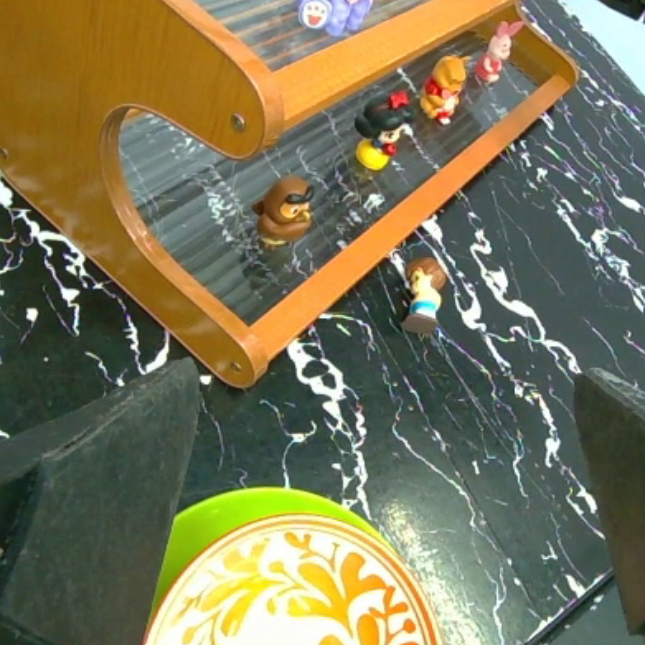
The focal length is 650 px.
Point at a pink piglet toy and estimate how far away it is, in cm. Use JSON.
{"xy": [489, 66], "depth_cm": 56.8}
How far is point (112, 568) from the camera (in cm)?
10.2
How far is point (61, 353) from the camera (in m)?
0.313
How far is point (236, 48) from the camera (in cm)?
21.8
